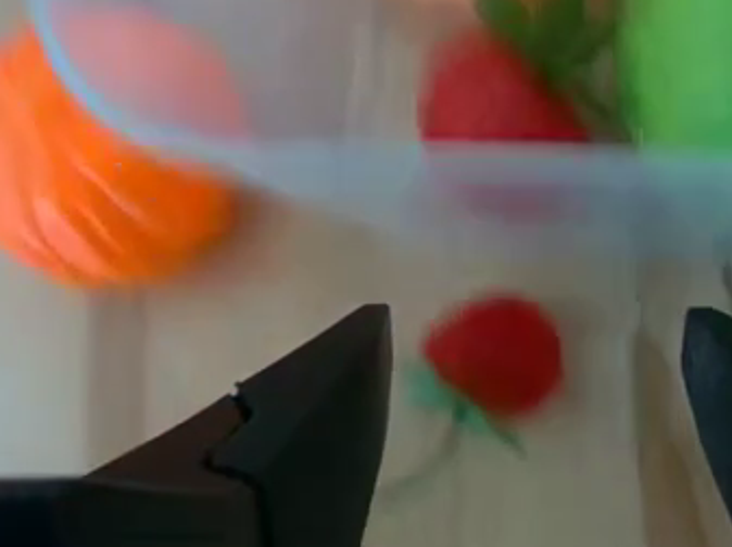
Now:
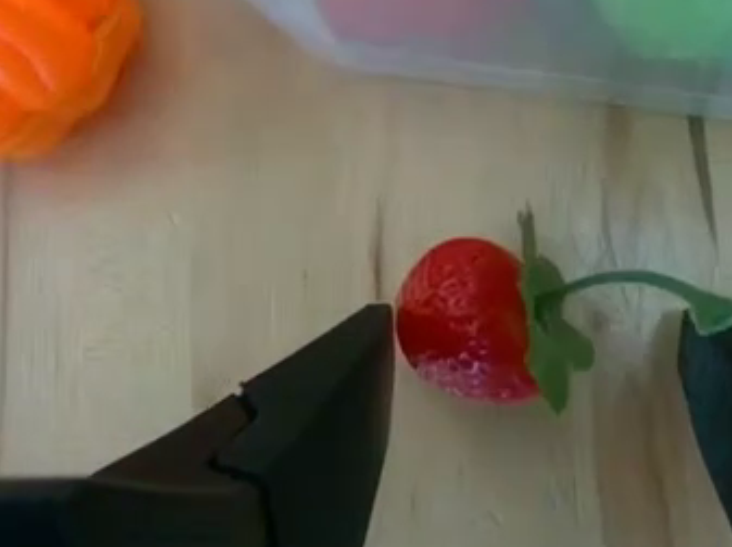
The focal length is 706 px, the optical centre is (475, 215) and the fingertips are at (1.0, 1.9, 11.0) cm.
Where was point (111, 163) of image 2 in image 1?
[220, 288]
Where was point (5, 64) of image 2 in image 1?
[148, 209]
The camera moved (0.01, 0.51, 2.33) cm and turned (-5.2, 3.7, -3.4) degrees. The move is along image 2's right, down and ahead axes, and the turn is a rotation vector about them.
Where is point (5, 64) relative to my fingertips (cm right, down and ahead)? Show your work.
Match in image 1: (148, 209)
Lens distortion: small
With the camera's turn undone = (148, 209) rotated by (5.2, -3.7, 3.4) degrees = (91, 122)
Shift in x = 91 − 5 = 86 px
Pixels from centre = 91 − 475 = -384 px
Depth = (focal length × move right − pixels from centre × move ahead) / shift = (706 × 0.01 − (-384) × 2.33) / 86 = (7.06 − (-894.72)) / 86 = 901.78 / 86 = 10.5 cm
Right of the camera = (x − centre x) × depth / focal length = (5 − 475) × 10.5 / 706 = -7.0 cm
Down from the camera = (y − centre y) × depth / focal length = (64 − 215) × 10.5 / 706 = -2.2 cm
From the fingertips = (right, down, depth) − fingertips = (-7.0, -2.2, 10.5) − (1.0, 1.9, 11.0) = (-8.0, -4.1, -0.5) cm
Is that point where the fingertips would close? no
